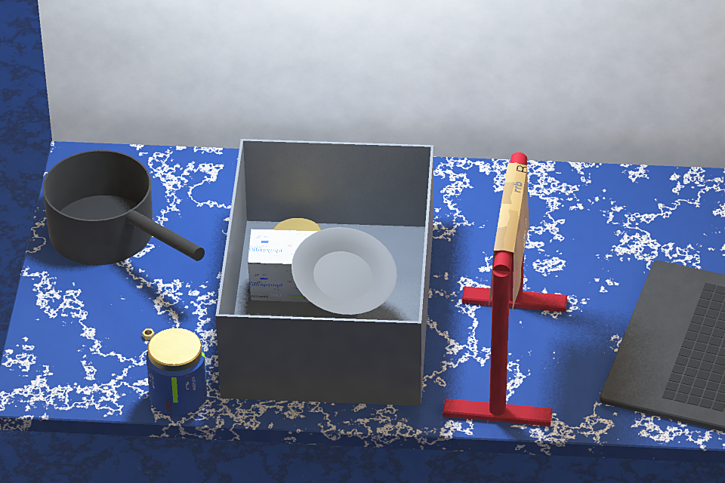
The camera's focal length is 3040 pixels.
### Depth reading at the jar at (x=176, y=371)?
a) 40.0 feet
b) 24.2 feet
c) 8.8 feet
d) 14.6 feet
d)

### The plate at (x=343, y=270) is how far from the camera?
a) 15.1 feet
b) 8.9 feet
a)

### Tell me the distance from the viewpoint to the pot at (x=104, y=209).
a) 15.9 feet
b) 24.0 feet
a)

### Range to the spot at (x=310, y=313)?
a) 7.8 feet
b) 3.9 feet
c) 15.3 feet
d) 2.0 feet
c)

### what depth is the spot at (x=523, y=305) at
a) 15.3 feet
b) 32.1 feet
a)

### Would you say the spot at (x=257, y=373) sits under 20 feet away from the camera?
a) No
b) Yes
b)

